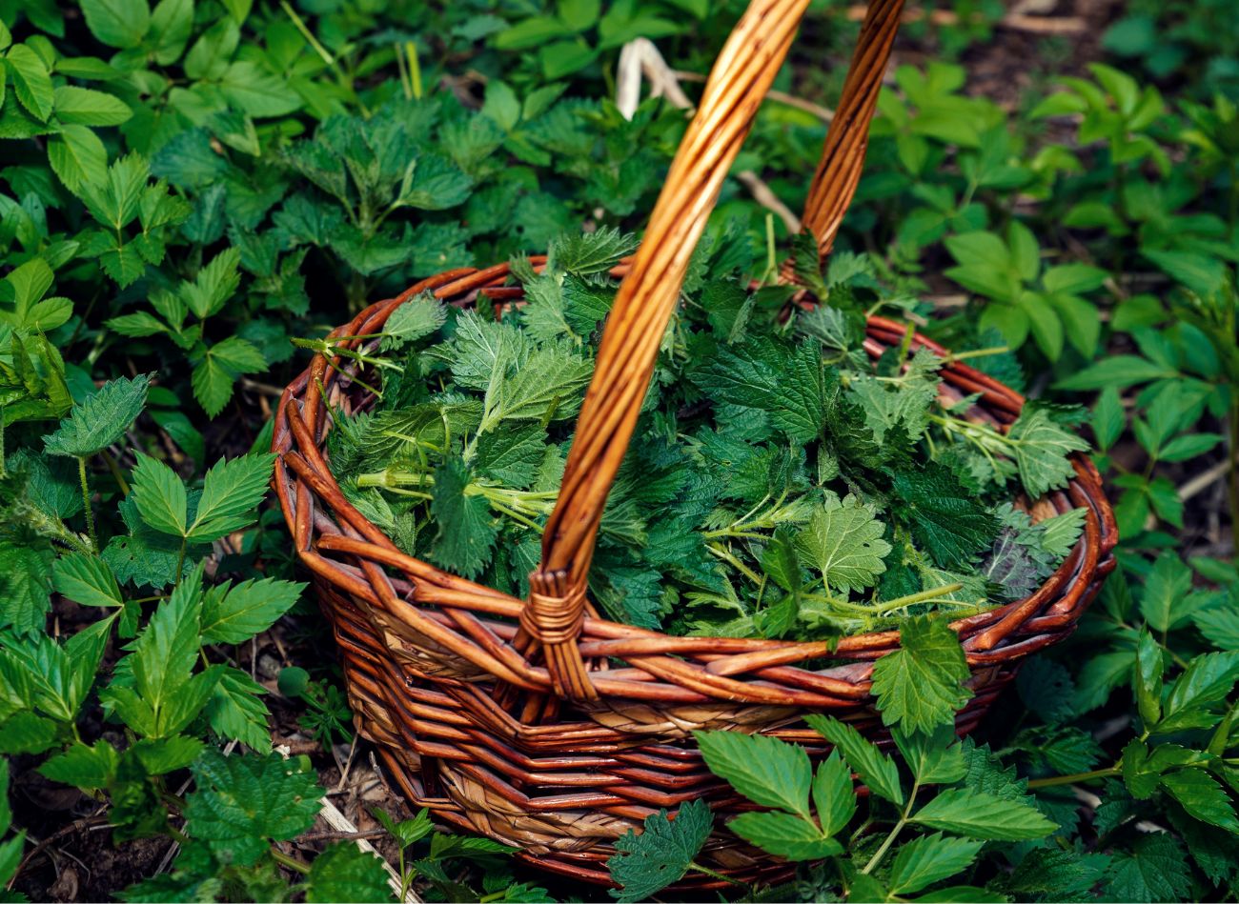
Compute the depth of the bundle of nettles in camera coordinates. approx. 703 millimeters
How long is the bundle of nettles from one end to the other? approx. 324 millimeters
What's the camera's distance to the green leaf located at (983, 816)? approx. 620 millimeters
